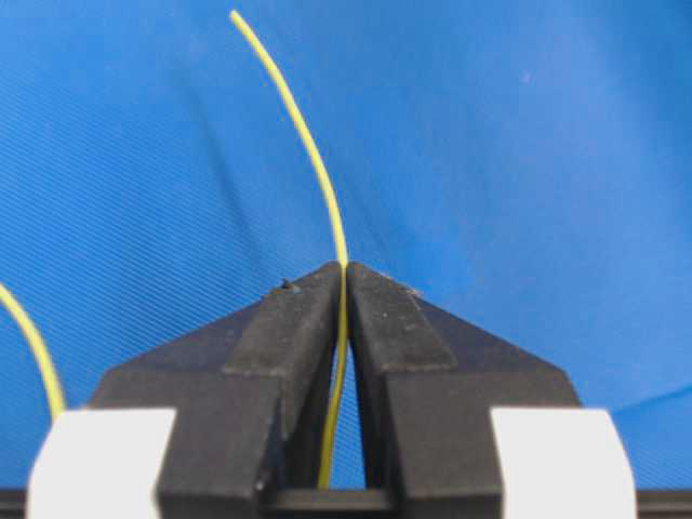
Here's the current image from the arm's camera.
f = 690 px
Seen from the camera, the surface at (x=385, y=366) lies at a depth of 8.5 cm.
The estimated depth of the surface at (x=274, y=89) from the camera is 21.9 cm.
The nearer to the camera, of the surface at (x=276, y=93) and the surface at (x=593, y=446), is the surface at (x=593, y=446).
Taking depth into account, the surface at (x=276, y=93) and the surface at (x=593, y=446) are 17.3 cm apart.
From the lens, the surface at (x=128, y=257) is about 20.4 cm away.
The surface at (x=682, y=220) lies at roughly 22.5 cm from the camera.
